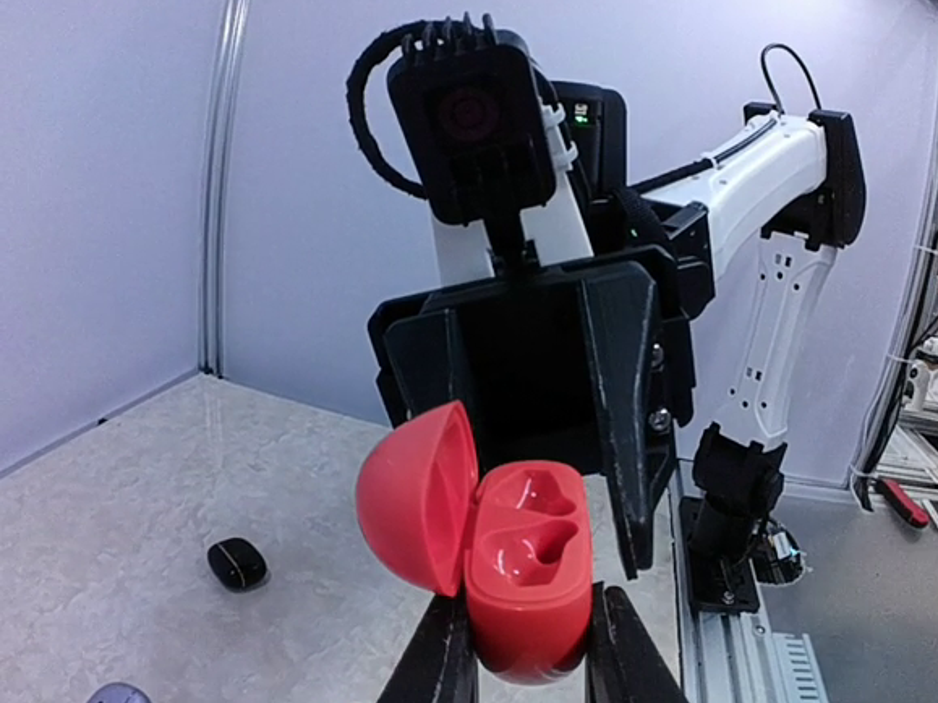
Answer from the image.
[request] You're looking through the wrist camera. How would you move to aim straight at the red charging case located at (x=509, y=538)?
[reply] Left 0.1 inches and up 0.8 inches.
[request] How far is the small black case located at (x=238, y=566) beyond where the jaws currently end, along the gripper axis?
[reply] About 8.7 inches.
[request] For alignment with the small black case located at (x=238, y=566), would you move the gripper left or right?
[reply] Left.
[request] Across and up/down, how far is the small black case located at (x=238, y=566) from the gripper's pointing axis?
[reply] Left 9.2 inches and down 10.7 inches.
